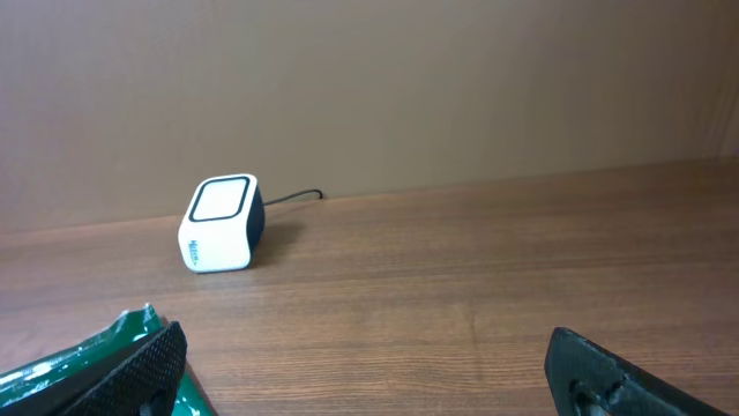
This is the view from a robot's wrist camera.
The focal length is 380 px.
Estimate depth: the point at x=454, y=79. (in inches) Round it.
roughly 21 inches

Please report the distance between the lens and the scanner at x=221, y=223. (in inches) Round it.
roughly 18 inches

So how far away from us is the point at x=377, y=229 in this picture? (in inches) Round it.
roughly 21 inches

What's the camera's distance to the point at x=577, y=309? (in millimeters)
roughly 337 millimeters

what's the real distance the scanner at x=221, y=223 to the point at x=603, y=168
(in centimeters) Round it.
roughly 58 centimeters

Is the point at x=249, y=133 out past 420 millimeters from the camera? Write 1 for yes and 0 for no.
1

